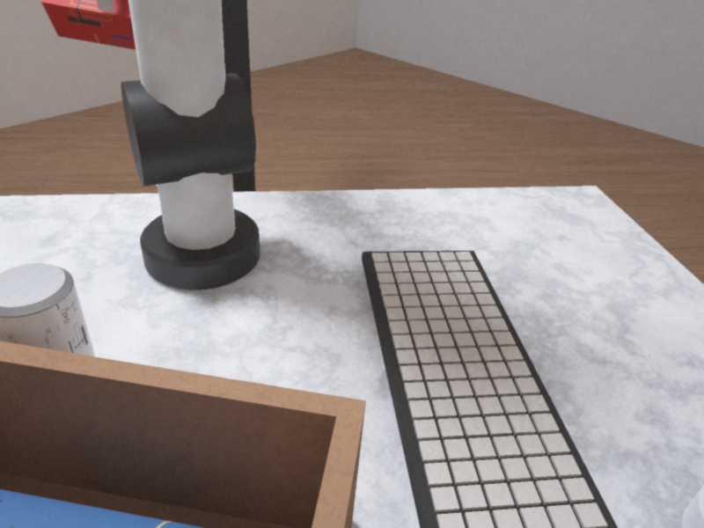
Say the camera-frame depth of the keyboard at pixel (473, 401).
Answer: 17.3 inches
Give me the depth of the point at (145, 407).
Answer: 12.3 inches
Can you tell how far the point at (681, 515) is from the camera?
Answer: 15.3 inches
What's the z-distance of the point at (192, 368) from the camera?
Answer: 18.6 inches
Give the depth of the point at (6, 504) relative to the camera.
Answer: 11.0 inches
